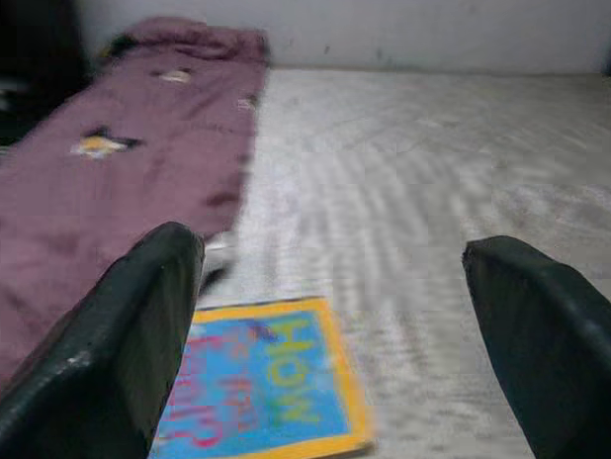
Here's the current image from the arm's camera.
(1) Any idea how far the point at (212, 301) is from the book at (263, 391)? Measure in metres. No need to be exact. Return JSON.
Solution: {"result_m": 0.13}
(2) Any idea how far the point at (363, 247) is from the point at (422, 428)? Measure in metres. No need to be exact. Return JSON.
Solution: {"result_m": 0.24}
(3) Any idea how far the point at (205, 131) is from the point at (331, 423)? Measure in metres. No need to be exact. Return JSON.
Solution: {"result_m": 0.62}
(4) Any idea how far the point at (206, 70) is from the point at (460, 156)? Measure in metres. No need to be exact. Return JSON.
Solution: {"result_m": 0.75}
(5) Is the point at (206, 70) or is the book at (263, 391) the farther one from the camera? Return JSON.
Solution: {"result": "point at (206, 70)"}
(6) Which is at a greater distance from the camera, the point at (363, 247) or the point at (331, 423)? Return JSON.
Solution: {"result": "point at (363, 247)"}
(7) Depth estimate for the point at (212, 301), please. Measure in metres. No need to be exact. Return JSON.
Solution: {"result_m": 0.42}
